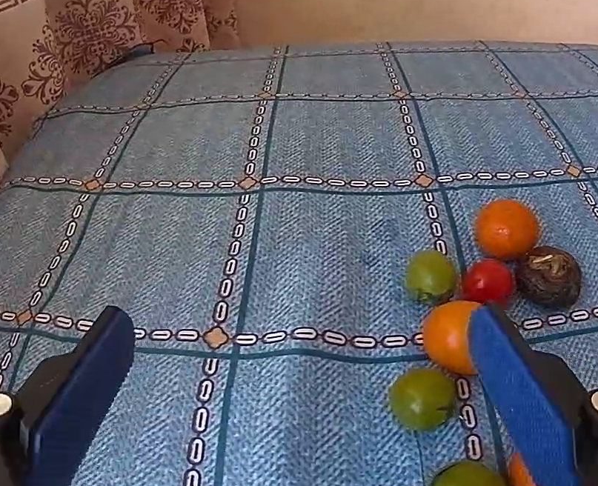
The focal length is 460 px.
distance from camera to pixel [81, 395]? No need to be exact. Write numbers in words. eight centimetres
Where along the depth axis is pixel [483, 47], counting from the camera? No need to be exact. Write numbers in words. fifty centimetres
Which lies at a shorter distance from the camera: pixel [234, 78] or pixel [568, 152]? pixel [568, 152]
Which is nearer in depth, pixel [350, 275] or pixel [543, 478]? pixel [543, 478]
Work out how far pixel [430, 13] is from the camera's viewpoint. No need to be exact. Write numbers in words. one hundred two centimetres
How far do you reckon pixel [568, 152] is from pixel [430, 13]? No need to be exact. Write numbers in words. eighty-seven centimetres
